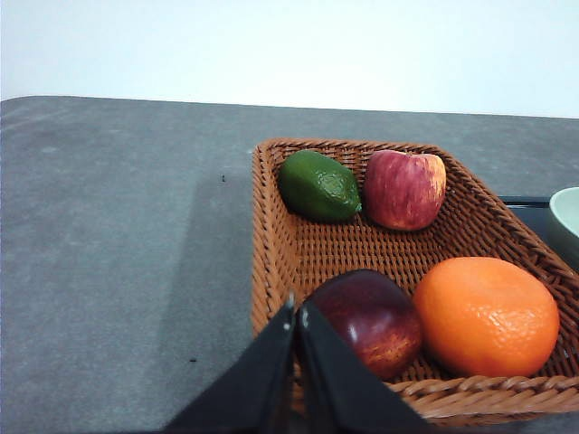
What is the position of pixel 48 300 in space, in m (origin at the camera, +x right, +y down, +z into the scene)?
(-0.177, 0.059, 0.290)

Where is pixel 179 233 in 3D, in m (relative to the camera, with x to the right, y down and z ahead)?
(-0.110, 0.016, 0.371)

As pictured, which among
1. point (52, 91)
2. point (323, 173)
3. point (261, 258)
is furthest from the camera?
point (52, 91)

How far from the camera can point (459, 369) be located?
0.222 metres

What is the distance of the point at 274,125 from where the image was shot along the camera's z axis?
644 mm

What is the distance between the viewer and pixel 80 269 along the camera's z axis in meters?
0.320

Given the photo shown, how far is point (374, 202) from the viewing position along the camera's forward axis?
357mm

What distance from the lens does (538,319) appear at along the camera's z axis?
8.36 inches

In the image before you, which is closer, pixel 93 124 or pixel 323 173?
pixel 323 173

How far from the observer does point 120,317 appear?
282mm

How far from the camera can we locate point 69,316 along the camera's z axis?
0.915 feet

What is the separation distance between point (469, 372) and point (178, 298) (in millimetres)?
199

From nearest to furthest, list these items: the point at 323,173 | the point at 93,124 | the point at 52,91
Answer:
the point at 323,173 < the point at 93,124 < the point at 52,91

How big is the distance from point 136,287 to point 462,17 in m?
0.649

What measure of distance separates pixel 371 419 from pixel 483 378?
13.4 cm

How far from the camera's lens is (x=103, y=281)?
311 mm

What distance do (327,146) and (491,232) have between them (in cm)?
17.4

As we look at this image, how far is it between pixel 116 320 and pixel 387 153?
9.78 inches

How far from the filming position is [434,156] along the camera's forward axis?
0.359 metres

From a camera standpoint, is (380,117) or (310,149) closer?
(310,149)

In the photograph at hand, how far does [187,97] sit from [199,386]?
0.560 m

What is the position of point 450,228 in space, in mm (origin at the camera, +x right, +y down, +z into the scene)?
(131, 11, 361)

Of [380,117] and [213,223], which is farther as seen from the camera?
[380,117]
